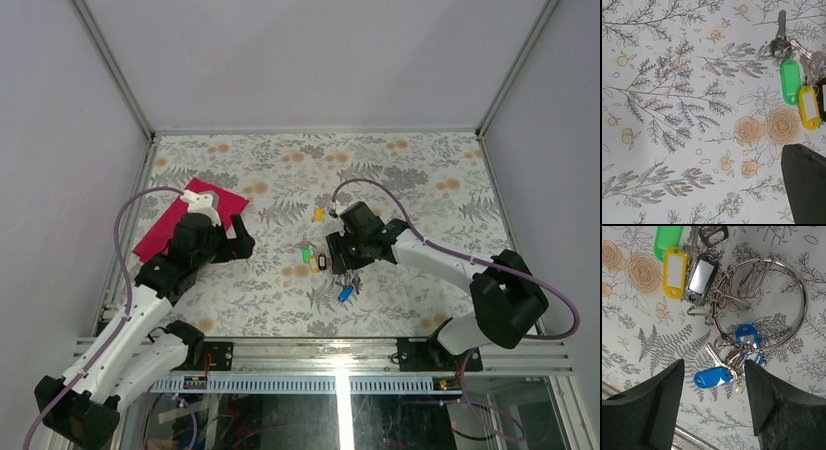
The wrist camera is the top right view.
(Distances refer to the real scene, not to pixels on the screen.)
**How far is the spot at pixel (774, 179) located from the spot at pixel (805, 39)?**
15.4 cm

**How far is the spot at pixel (808, 203) located from the spot at pixel (755, 85)?**
22.4 cm

**How far is the spot at pixel (690, 3) located from the spot at pixel (648, 112)?**
11.2 cm

